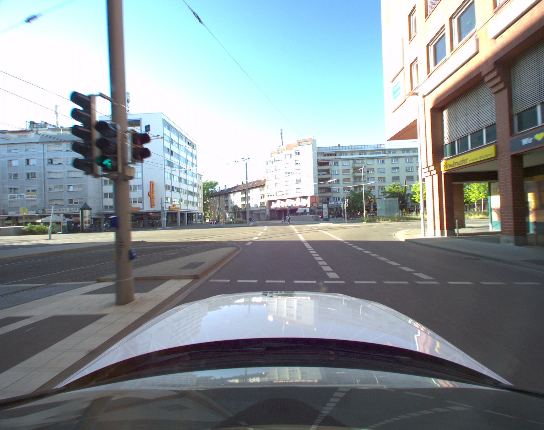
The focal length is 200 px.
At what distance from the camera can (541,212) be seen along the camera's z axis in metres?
10.4

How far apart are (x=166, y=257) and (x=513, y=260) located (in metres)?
11.9

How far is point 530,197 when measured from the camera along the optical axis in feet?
35.7

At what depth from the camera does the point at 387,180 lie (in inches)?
2450

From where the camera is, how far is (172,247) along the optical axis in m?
11.0

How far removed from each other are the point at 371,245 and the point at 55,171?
6037cm

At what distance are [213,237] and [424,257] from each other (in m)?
13.9

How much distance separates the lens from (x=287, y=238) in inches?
555

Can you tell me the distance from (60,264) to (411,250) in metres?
13.8

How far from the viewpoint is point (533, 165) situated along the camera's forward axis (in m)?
10.7

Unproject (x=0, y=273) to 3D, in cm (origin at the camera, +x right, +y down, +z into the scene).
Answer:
(-873, 185, 645)

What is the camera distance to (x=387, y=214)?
33.6 metres

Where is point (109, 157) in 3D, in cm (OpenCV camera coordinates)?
(-276, -92, 338)

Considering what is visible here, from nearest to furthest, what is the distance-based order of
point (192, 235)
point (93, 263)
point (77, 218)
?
point (93, 263)
point (192, 235)
point (77, 218)

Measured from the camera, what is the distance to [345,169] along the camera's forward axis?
62.9m

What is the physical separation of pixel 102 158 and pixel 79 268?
5.55 meters

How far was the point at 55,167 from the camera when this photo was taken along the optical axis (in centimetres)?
4198

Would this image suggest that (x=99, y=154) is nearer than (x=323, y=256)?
Yes

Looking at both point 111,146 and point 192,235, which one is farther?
point 192,235

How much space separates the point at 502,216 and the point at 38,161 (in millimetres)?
68560

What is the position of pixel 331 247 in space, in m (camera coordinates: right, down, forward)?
(2.71, 1.58, 9.83)

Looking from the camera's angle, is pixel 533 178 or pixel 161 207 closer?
pixel 533 178

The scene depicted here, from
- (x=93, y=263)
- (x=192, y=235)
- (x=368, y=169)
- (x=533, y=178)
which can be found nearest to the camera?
(x=93, y=263)
